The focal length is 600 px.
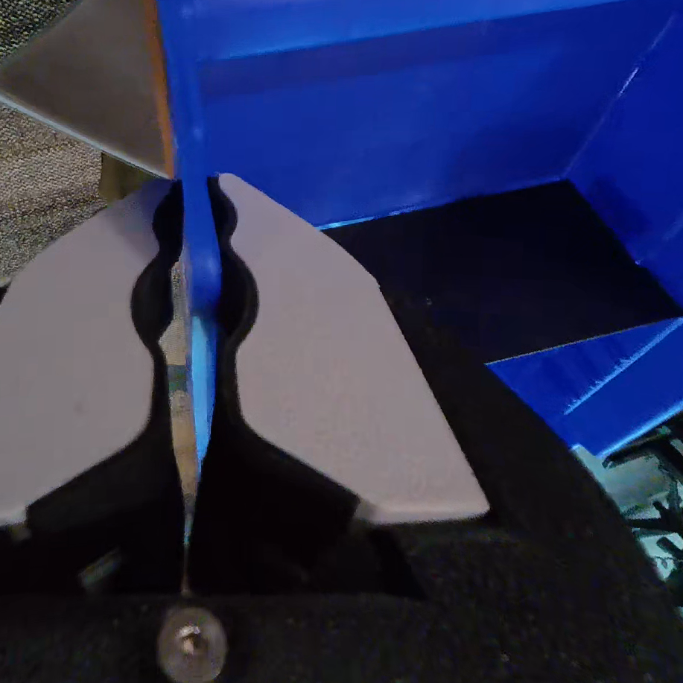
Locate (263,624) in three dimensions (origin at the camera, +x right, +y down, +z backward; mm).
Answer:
(-8, 23, -56)

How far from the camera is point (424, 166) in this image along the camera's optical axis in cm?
25.1

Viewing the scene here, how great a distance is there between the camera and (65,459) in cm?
6.7

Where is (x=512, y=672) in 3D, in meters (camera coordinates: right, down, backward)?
(0.012, 0.025, -0.058)

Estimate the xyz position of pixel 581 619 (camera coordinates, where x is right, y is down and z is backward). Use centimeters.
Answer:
(2.0, 2.4, -6.7)

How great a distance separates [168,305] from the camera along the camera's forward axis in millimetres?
103

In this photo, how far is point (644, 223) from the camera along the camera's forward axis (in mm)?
276

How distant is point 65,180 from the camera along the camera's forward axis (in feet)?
3.07

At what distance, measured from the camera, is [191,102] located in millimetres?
100

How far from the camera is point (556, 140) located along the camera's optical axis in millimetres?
269

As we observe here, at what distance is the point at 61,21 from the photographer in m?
0.50

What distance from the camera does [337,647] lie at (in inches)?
2.20
